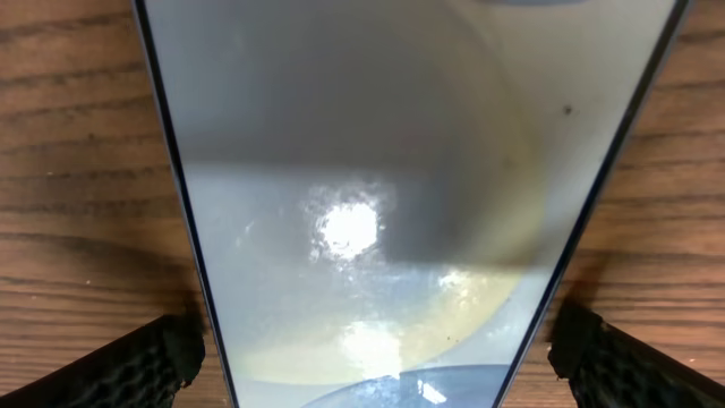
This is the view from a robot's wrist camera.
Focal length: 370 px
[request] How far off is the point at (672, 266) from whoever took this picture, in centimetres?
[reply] It's roughly 8.4 centimetres from the lens.
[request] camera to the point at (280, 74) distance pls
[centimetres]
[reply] Roughly 6.3 centimetres from the viewpoint.
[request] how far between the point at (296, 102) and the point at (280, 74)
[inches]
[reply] Best guess: 0.2 inches.
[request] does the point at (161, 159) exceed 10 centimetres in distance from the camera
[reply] nope
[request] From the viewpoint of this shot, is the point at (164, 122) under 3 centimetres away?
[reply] nope
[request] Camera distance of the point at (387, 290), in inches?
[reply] Around 3.5 inches.
